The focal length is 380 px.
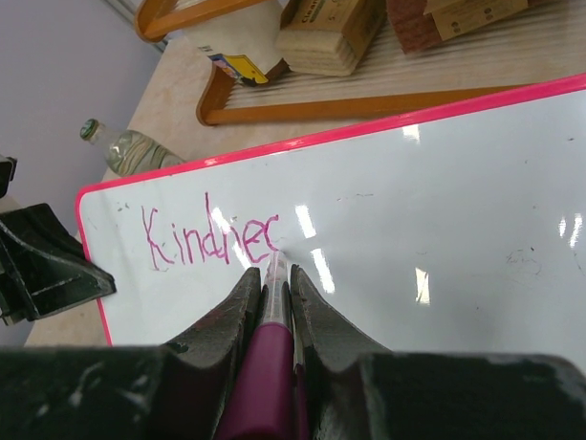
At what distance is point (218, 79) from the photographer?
57.4cm

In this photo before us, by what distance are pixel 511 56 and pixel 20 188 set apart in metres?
0.78

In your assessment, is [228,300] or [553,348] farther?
[553,348]

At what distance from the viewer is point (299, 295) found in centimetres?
11.4

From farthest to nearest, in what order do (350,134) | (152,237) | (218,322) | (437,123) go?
(152,237)
(350,134)
(437,123)
(218,322)

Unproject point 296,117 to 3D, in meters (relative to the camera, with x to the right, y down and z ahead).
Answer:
(0.005, -0.129, 0.473)

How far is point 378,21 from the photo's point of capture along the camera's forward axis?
1.455 feet

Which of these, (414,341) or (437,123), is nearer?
(437,123)

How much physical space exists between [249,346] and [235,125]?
51.2cm

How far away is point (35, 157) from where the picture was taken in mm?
689

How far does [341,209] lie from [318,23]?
32.2 cm

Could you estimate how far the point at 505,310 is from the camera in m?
0.16

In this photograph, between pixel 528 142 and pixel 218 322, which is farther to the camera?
pixel 528 142

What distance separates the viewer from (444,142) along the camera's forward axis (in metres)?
0.16

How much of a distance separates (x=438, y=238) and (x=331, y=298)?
2.63 inches

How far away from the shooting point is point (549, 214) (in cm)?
14.4

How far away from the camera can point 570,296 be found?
14.5cm

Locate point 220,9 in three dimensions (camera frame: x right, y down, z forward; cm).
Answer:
(-7.5, -21.7, 38.3)

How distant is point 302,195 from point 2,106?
2.300ft

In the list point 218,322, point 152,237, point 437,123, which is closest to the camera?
point 218,322

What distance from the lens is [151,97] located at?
2.499ft

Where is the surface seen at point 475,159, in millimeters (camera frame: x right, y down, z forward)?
(75, -25, 154)
